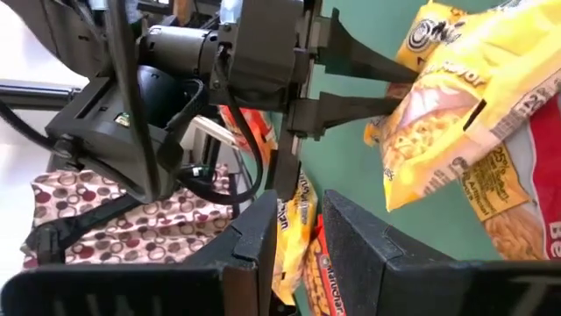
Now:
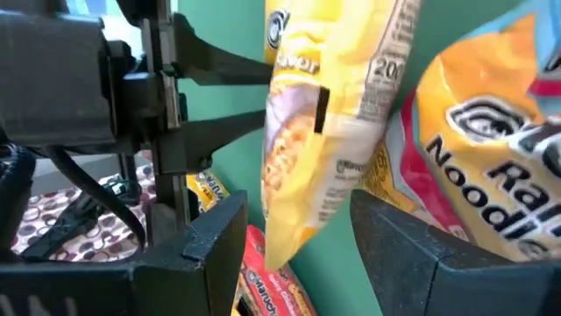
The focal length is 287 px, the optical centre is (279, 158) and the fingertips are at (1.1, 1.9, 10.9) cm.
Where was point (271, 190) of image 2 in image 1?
[398, 155]
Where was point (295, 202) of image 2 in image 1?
[417, 170]
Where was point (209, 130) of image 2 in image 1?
[339, 104]
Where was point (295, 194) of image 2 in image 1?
[420, 164]
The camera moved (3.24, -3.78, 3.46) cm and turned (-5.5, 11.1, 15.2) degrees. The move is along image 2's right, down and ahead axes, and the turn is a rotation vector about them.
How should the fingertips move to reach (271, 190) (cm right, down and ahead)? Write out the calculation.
In image 1: (398, 155)
Lens distortion: small
With the camera's turn undone = (398, 155) rotated by (5.5, -11.1, -15.2) degrees = (330, 106)
Disparity in y = 106 - 190 = -84 px
Pixels from centre = 106 - 158 = -52 px
Depth = (focal length × move down - pixels from centre × move ahead) / disparity = (287 × (-3.78) - (-52) × 3.46) / (-84) = (-1084.86 - (-179.92)) / (-84) = -904.94 / (-84) = 10.8 cm
Right of the camera = (x - centre x) × depth / focal length = (271 - 279) × 10.8 / 287 = -0.3 cm
Down from the camera = (y - centre y) × depth / focal length = (190 - 158) × 10.8 / 287 = 1.2 cm
From the fingertips = (right, down, depth) - fingertips = (-0.3, 1.2, 10.8) - (1.1, 1.9, 10.9) = (-1.4, -0.7, -0.1) cm
Between the fingers? yes
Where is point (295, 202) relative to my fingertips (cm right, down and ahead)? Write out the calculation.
In image 1: (417, 170)
Lens distortion: small
With the camera's turn undone = (417, 170) rotated by (5.5, -11.1, -15.2) degrees = (350, 115)
Disparity in y = 115 - 202 = -87 px
Pixels from centre = 115 - 158 = -43 px
Depth = (focal length × move down - pixels from centre × move ahead) / disparity = (287 × (-3.78) - (-43) × 3.46) / (-87) = (-1084.86 - (-148.78)) / (-87) = -936.08 / (-87) = 10.8 cm
Right of the camera = (x - centre x) × depth / focal length = (295 - 279) × 10.8 / 287 = 0.6 cm
Down from the camera = (y - centre y) × depth / focal length = (202 - 158) × 10.8 / 287 = 1.7 cm
From the fingertips = (right, down, depth) - fingertips = (0.6, 1.7, 10.8) - (1.1, 1.9, 10.9) = (-0.5, -0.2, -0.1) cm
Between the fingers? yes
